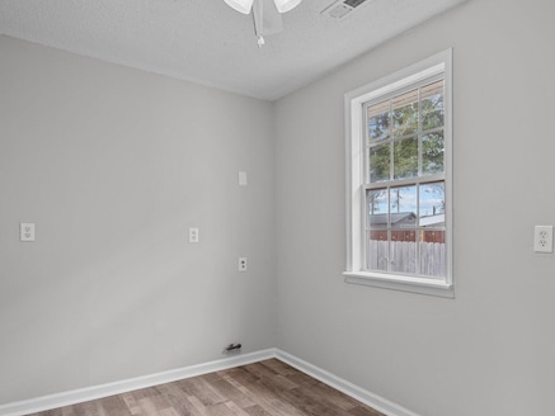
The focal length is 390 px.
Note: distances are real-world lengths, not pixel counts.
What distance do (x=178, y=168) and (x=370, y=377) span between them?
7.34ft

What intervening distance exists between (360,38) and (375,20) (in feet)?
0.76

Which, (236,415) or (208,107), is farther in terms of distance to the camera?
(208,107)

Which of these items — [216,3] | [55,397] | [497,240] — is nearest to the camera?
[497,240]

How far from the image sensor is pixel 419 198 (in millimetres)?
2482

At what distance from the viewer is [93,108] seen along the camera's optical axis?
3091 mm

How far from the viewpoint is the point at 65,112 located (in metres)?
2.99

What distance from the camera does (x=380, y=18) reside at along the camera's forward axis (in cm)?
234

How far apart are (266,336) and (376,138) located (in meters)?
2.13

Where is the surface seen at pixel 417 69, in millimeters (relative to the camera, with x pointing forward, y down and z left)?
(2369, -852, -865)

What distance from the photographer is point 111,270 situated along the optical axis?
3082mm

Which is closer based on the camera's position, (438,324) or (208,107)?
(438,324)

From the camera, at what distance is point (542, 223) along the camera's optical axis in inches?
67.1

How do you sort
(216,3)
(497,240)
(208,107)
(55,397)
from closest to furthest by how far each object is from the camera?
(497,240), (216,3), (55,397), (208,107)

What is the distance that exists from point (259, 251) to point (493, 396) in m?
2.36

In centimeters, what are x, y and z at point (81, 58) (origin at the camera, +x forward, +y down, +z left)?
(307, -106, 138)

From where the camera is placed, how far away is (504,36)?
1906 mm

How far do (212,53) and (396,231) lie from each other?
183 cm

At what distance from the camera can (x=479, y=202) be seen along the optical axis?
2.00m

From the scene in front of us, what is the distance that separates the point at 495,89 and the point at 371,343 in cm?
179

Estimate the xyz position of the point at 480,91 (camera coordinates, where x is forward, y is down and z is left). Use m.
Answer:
(2.01, -0.62, -1.09)

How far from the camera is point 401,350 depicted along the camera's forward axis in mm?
2406
